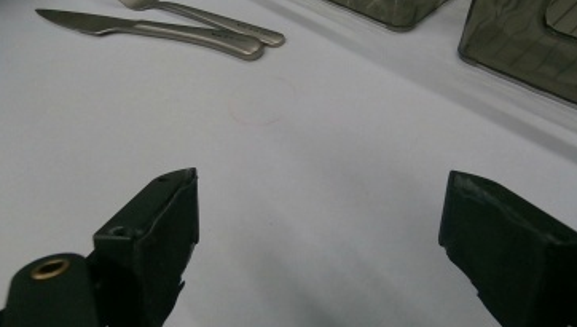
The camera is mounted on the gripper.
Q1. Which is farther away in this picture, point x=469, y=168 or point x=40, y=200?
A1. point x=40, y=200

Q2. What's the depth of point x=93, y=83 in this frame?
A2. 23.0 cm, roughly.

Q3. What depth would a depth sensor at the camera report for point x=480, y=310?
A3. Looks like 11.7 cm.

Q4. dist point x=93, y=83 to point x=388, y=136?
A4. My estimate is 19.4 cm.

Q5. Please determine how far apart point x=480, y=310 and point x=469, y=168 are.
A5. roughly 6.0 cm

